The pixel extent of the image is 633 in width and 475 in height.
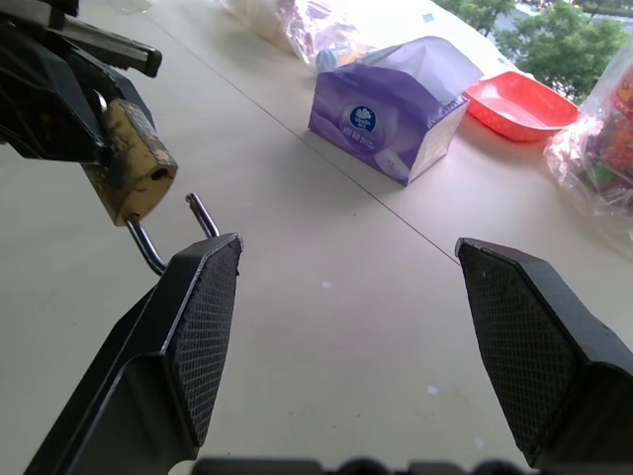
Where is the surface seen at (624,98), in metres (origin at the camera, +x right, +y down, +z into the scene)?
(0.268, -0.119, 0.328)

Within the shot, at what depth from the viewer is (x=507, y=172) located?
0.411m

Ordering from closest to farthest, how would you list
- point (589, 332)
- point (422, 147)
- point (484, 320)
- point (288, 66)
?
1. point (589, 332)
2. point (484, 320)
3. point (422, 147)
4. point (288, 66)

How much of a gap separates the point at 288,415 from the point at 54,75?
6.67 inches

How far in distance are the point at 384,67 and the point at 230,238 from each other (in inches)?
10.66

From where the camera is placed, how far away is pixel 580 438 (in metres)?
0.061

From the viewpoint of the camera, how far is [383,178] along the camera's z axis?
1.194 ft

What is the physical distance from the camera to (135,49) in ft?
0.547

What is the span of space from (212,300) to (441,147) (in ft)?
1.107

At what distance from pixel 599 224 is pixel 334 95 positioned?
0.274 meters

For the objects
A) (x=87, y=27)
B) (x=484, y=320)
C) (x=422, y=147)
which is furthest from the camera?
(x=422, y=147)

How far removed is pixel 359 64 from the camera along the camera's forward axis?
32.8 cm

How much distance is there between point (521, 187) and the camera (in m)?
0.395

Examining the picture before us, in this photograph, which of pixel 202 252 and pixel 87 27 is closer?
pixel 202 252

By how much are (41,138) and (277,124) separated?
0.955 feet

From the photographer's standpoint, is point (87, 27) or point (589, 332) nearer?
point (589, 332)

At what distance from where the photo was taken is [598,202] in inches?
14.20

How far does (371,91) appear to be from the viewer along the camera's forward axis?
0.325 meters

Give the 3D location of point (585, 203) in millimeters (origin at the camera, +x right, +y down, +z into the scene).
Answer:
(260, -33, 366)

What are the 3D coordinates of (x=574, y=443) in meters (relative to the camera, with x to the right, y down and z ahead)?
(0.043, 0.033, 0.062)

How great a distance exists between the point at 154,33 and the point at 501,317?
57.4 cm

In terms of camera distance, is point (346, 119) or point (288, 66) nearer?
point (346, 119)

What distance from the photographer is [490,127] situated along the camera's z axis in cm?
46.4
